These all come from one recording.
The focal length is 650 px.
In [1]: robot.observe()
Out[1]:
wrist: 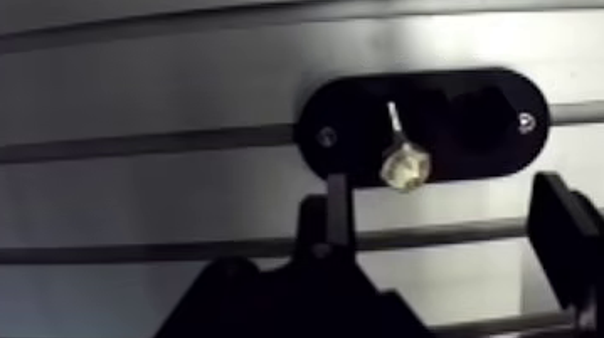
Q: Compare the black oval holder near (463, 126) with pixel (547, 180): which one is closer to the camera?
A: Pixel (547, 180).
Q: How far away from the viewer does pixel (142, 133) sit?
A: 10.6 inches.
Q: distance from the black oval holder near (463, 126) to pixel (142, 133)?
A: 5.2 inches.
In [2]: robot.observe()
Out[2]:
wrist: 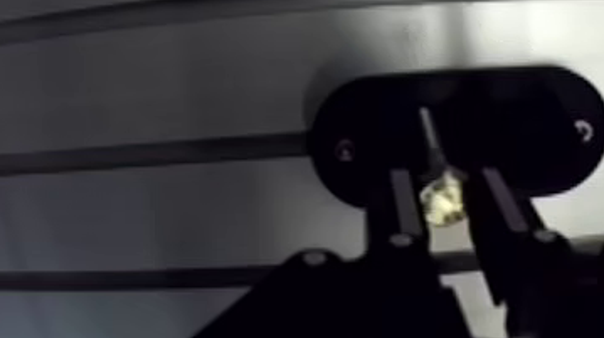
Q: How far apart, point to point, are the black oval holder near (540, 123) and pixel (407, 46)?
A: 2.0 inches.
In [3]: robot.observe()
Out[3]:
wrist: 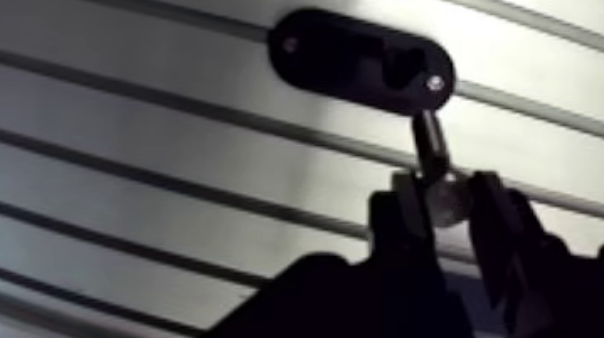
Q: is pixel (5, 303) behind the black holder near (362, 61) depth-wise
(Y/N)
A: Y.
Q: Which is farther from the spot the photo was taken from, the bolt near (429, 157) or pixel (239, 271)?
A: Pixel (239, 271).
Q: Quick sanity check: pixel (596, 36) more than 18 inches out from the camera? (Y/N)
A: N.
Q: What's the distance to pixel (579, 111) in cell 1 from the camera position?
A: 10.4 inches.
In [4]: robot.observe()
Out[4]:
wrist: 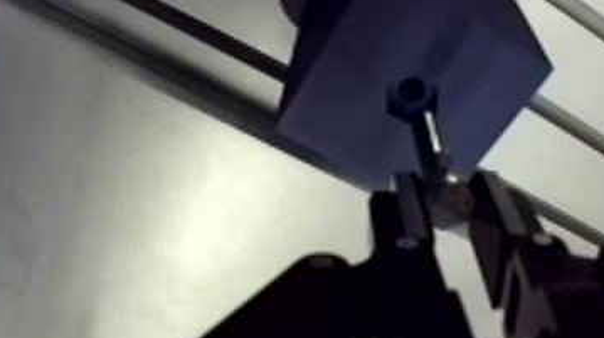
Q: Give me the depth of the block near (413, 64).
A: 8.5 inches.
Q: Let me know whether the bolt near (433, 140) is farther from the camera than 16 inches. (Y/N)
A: N.
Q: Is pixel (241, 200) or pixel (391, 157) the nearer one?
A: Pixel (391, 157).
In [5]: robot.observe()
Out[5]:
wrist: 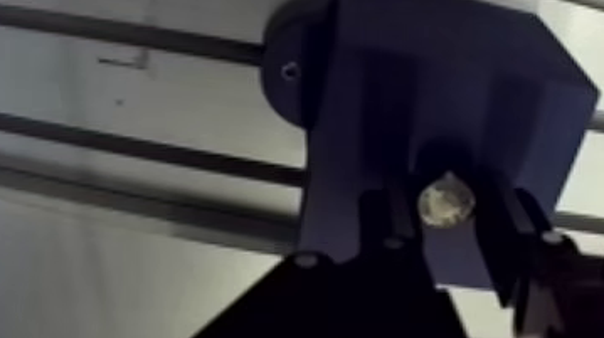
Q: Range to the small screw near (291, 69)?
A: 9.2 inches.
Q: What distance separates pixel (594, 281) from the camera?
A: 4.4 inches.
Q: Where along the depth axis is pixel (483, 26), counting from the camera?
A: 7.7 inches.
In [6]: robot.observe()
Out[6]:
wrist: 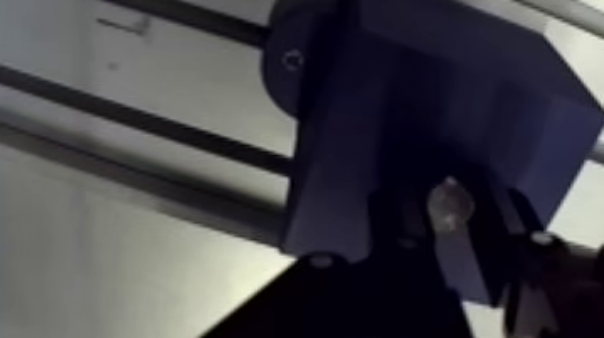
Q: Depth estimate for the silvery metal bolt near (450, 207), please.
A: 6.7 inches.
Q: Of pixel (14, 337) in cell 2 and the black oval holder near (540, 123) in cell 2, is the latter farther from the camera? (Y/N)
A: N.
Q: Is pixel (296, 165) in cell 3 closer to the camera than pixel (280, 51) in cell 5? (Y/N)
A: N.
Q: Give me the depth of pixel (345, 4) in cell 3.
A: 13.5 inches.
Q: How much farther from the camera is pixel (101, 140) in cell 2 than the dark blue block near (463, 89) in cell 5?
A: 2.3 inches.
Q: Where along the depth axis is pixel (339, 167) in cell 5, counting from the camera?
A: 7.0 inches.
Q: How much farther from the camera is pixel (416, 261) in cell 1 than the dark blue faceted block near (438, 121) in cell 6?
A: 4.4 inches.
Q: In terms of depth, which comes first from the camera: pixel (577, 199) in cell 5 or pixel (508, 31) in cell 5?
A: Pixel (508, 31) in cell 5.
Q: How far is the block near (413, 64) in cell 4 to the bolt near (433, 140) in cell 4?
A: 1.4 inches.
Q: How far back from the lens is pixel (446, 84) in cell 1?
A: 10.0 inches.
